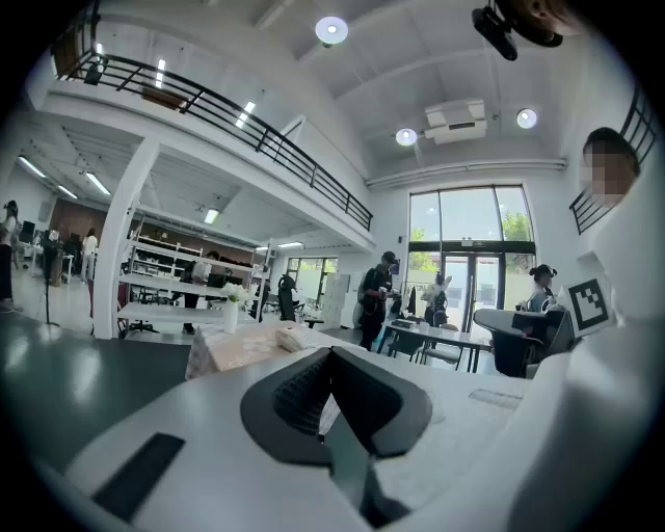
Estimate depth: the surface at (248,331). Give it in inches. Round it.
32 in.
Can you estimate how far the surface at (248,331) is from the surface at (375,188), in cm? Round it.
557 cm.
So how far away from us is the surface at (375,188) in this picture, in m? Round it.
4.98 m.
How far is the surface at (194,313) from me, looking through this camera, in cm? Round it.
182 cm.
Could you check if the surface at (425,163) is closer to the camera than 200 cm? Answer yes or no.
No.
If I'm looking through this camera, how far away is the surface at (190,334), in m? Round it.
2.01 m.
